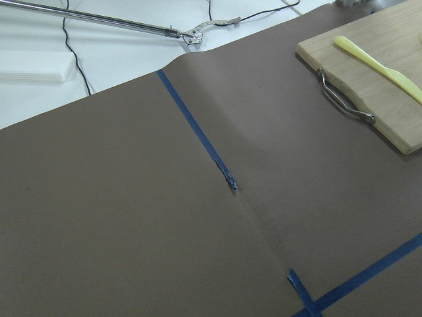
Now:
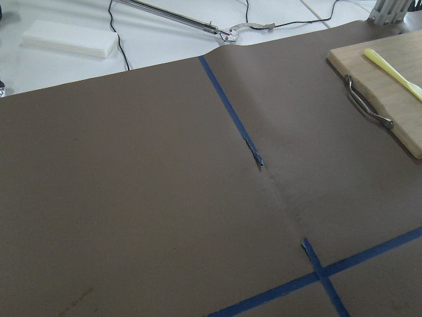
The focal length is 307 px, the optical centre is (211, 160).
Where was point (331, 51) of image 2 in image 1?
[299, 44]
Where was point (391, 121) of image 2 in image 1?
[373, 115]
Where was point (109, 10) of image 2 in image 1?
[63, 28]
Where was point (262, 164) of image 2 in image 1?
[235, 188]
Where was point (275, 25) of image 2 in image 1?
[241, 18]
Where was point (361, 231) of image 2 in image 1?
[352, 251]
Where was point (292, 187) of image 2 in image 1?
[271, 209]
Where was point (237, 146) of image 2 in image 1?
[206, 170]
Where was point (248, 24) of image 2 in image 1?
[212, 21]
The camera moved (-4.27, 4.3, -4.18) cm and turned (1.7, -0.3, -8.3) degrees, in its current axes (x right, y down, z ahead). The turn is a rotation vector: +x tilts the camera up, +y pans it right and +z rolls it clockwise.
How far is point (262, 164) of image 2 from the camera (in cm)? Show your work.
In image 1: (235, 188)
Lens distortion: small
With the camera's turn undone = (235, 188) rotated by (-1.7, 0.3, 8.3) degrees = (232, 200)
Shift in y = 200 - 164 = 36 px
Pixels from centre = 200 - 160 = 40 px
Depth = (focal length * move down - pixels from centre * move ahead) / shift = (307 * 4.3 - 40 * (-4.18)) / 36 = (1320.1 - (-167.2)) / 36 = 1487.3 / 36 = 41.3 cm
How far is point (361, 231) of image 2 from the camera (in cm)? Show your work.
In image 1: (352, 251)
Lens distortion: small
With the camera's turn undone = (352, 251) rotated by (-1.7, 0.3, 8.3) degrees = (340, 281)
Shift in y = 281 - 231 = 50 px
Pixels from centre = 281 - 160 = 121 px
Depth = (focal length * move down - pixels from centre * move ahead) / shift = (307 * 4.3 - 121 * (-4.18)) / 50 = (1320.1 - (-505.78)) / 50 = 1825.88 / 50 = 36.5 cm
